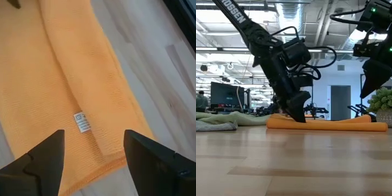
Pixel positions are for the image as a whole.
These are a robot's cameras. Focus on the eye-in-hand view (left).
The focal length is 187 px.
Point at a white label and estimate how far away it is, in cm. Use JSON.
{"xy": [81, 121], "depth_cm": 19.1}
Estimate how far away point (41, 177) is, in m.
0.062
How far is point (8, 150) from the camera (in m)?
0.179
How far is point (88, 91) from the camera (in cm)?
19.3
